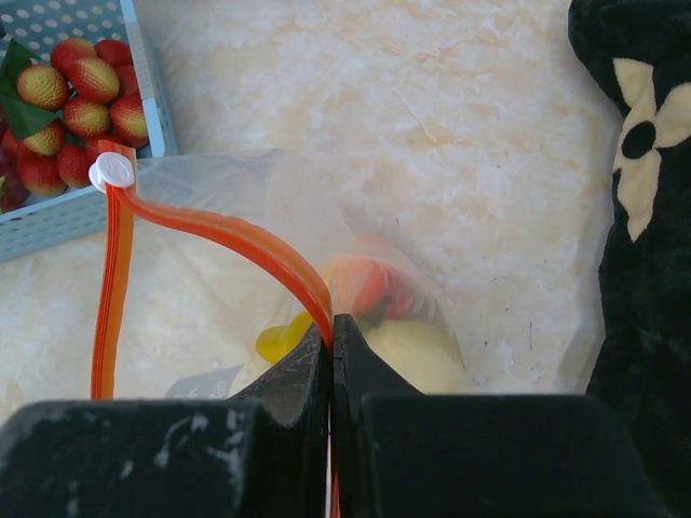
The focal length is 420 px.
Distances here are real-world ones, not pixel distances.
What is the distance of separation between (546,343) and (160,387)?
1.102 feet

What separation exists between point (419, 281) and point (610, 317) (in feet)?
0.495

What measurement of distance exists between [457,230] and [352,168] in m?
0.114

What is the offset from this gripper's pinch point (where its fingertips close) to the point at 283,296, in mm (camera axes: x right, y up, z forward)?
(-52, -10, 231)

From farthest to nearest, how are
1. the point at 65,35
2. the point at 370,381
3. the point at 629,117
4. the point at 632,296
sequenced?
the point at 65,35 > the point at 629,117 > the point at 632,296 > the point at 370,381

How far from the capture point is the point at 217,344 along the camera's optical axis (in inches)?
14.68

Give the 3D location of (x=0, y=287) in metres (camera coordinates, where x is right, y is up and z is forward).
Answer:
(-0.326, -0.024, 0.395)

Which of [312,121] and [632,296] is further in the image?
[312,121]

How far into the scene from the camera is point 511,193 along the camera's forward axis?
15.43 inches

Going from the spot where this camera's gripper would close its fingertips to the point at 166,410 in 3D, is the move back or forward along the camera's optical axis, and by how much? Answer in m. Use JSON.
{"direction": "back", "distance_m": 0.116}

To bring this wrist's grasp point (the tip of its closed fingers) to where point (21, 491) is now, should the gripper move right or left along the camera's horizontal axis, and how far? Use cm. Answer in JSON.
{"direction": "left", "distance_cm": 1.9}

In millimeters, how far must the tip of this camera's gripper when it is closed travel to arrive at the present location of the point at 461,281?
250

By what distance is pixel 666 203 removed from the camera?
11.59 inches

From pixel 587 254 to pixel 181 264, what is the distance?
0.369m

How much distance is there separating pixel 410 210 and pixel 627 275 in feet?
0.592

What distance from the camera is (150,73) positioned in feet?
1.144

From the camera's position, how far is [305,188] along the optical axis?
40.2 centimetres

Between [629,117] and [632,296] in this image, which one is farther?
[629,117]

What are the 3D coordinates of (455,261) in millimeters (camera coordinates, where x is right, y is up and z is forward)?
(98, 1, 380)

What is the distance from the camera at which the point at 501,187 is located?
394 millimetres

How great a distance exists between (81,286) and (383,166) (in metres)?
0.306

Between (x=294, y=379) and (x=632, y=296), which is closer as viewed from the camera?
(x=294, y=379)

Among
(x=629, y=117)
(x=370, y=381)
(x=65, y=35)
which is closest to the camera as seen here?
(x=370, y=381)

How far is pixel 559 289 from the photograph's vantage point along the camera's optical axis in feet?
1.212

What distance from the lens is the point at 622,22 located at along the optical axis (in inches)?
13.48

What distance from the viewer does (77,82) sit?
1.148 feet

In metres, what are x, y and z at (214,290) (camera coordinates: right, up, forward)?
(-0.119, -0.026, 0.385)
